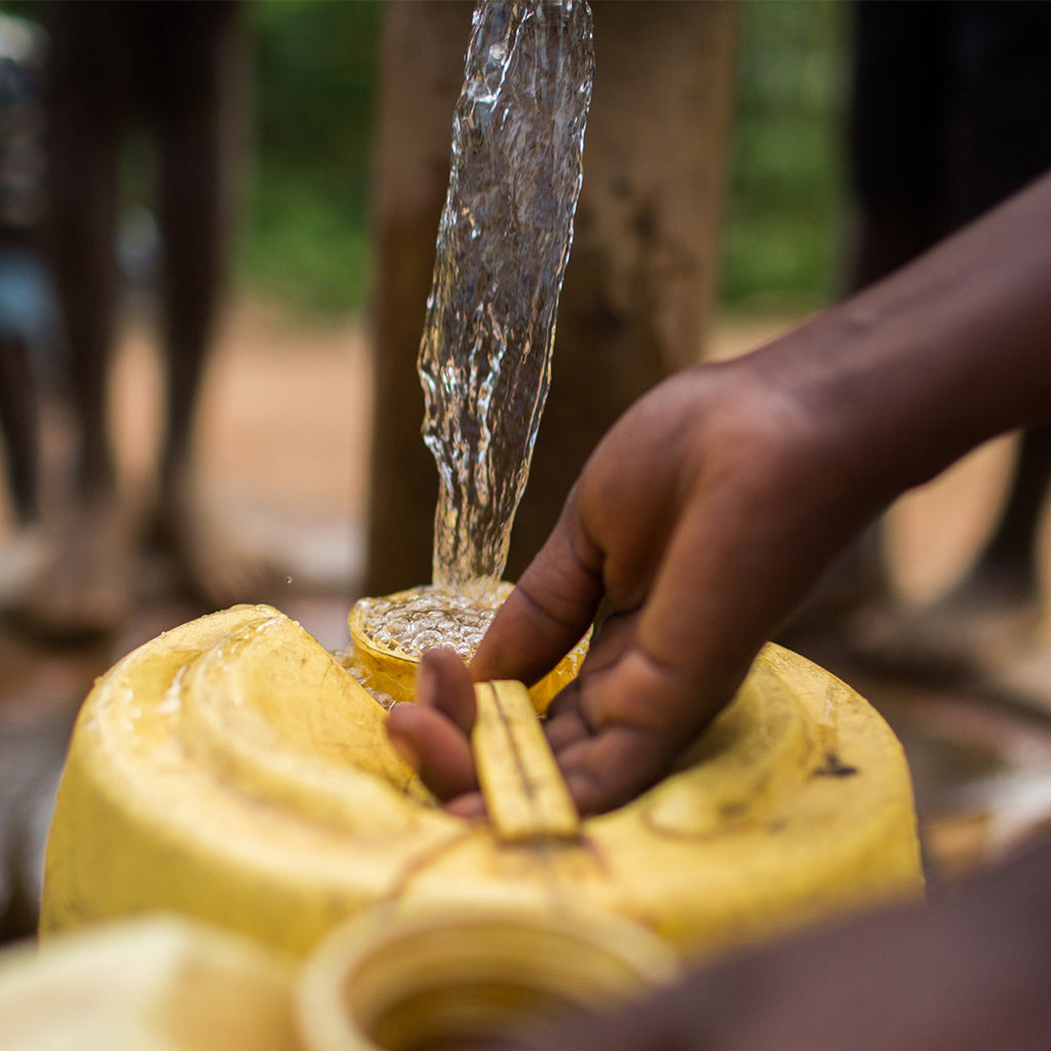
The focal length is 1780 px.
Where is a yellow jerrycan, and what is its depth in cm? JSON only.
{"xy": [357, 826], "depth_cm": 50.9}
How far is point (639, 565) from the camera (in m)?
0.595
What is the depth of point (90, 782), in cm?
53.3
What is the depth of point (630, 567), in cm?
59.5
